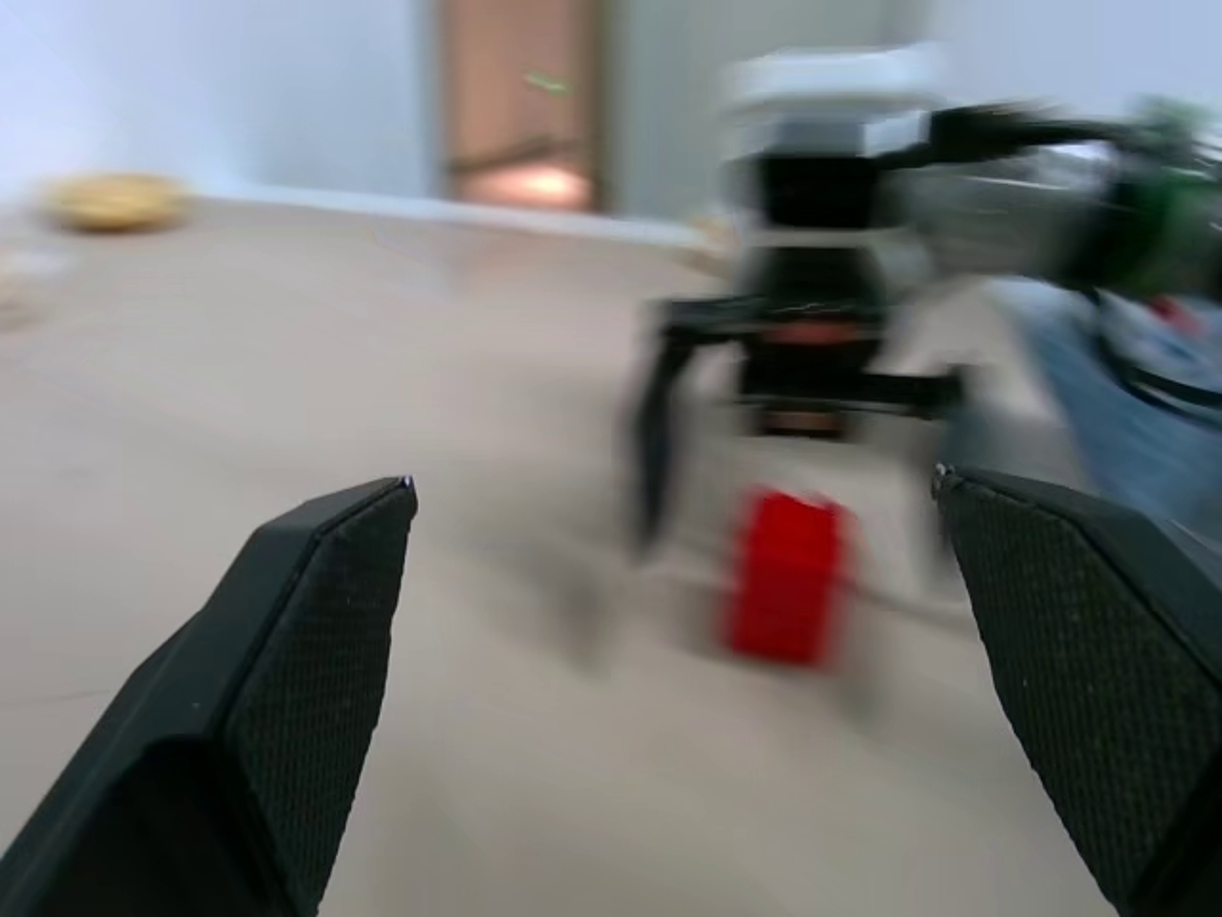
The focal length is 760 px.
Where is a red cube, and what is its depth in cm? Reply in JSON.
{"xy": [787, 575], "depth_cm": 20.6}
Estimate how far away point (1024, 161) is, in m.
0.25
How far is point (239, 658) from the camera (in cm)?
6.0
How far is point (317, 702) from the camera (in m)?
0.07
